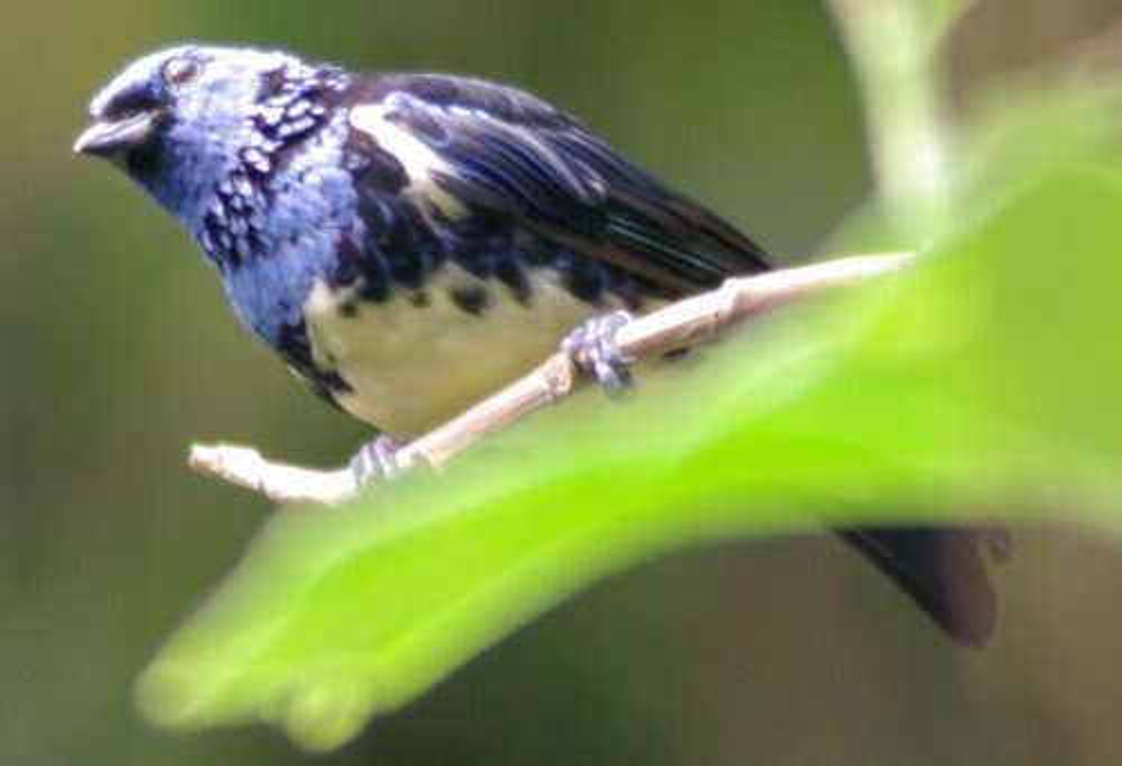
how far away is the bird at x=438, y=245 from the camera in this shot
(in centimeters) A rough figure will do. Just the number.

49

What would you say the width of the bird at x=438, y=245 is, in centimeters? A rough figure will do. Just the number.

5

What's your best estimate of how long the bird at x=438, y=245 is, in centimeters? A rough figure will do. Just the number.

13

